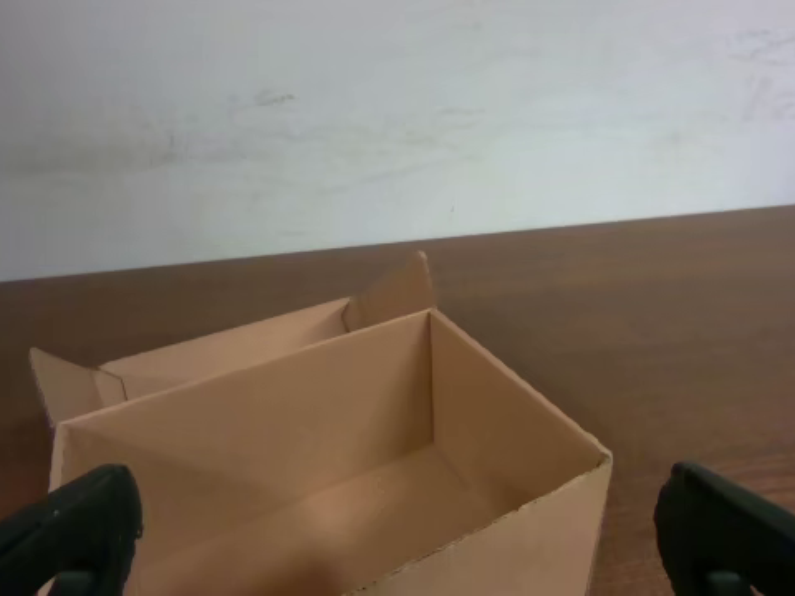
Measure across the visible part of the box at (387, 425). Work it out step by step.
Real size ≈ 22.1 cm
Endpoints: (58, 425), (575, 425)
Size in the image = 575 - 58 = 517 px
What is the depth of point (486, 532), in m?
0.180
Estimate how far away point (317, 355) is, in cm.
28.2
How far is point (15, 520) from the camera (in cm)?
7.0
